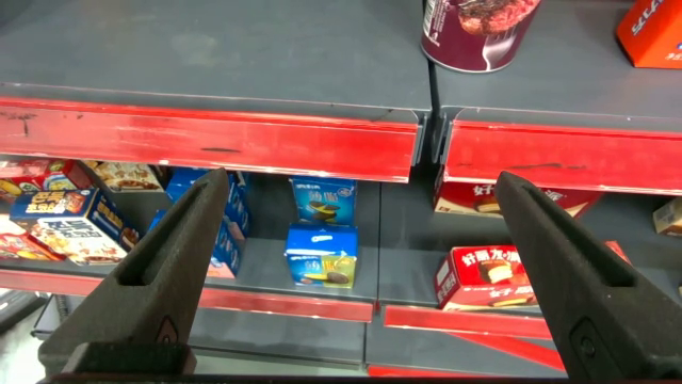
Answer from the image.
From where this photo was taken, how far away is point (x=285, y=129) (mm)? I'd say 224 mm.
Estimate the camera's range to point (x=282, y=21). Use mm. 269 mm from the camera.
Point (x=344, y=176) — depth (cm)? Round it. Roughly 24 cm.
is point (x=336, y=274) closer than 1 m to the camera Yes.
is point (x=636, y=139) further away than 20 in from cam No.
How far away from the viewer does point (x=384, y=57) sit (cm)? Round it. Close to 24 cm.
